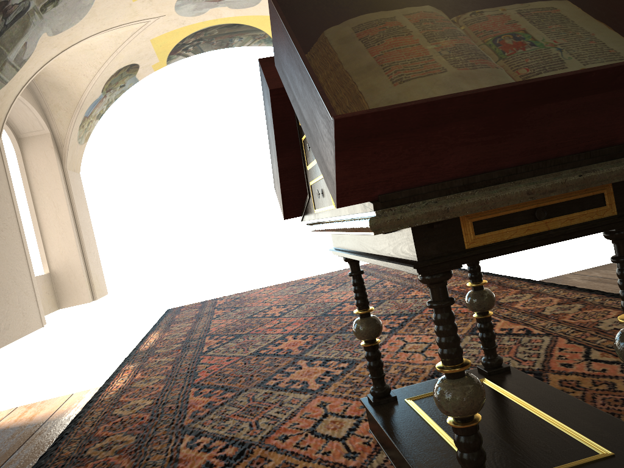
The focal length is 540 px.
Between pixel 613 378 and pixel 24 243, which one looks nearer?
pixel 613 378

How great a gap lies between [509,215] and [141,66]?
58.4 feet

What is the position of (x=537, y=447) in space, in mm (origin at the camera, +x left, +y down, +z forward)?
(-840, 757, 2017)

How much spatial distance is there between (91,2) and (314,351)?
429 inches

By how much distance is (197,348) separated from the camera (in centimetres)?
604

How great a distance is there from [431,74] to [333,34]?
345mm

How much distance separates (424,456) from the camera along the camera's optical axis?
2.13 m

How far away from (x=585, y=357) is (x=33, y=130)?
1662 centimetres

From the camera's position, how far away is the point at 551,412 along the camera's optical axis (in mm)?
2274

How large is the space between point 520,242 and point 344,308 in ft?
16.6

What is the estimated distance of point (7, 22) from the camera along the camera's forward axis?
1041 centimetres

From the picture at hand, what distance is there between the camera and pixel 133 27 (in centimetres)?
1463

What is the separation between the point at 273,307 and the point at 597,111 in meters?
6.68

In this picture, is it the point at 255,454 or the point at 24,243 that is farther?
the point at 24,243

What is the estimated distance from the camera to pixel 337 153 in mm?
1283

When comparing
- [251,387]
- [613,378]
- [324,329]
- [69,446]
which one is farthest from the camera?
[324,329]

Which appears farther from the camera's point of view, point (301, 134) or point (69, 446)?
point (69, 446)

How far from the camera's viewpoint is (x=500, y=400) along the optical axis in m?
2.51

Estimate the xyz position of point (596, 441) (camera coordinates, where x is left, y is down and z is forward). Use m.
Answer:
(-1.04, 0.72, 1.97)

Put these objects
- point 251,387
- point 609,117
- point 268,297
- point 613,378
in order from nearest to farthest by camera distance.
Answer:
1. point 609,117
2. point 613,378
3. point 251,387
4. point 268,297

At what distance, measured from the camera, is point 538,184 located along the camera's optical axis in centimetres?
142

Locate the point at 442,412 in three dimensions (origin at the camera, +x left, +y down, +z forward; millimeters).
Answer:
(-397, 508, 1640)

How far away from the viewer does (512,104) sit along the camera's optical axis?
1312 millimetres
